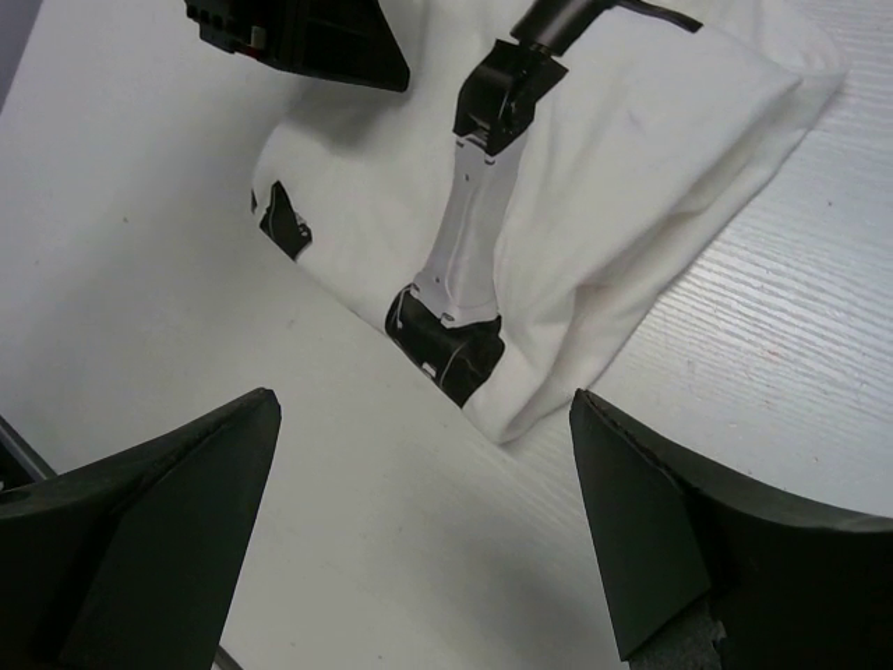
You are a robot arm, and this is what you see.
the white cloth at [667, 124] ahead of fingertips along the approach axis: 5.3 inches
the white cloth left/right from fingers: 3.9 inches right
